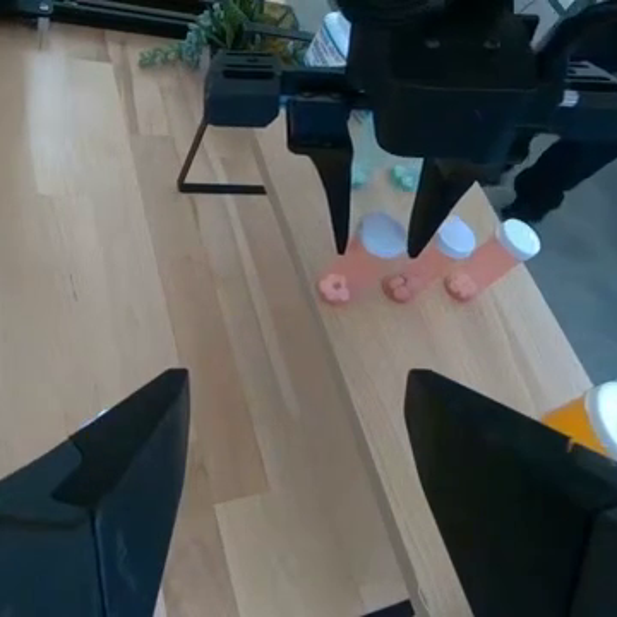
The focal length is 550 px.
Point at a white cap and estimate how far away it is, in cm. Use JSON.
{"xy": [516, 233], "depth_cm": 33.6}
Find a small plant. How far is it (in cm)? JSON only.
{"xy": [215, 31], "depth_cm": 59.8}
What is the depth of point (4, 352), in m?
0.40
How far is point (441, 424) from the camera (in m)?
0.09
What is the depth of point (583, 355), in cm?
203.2
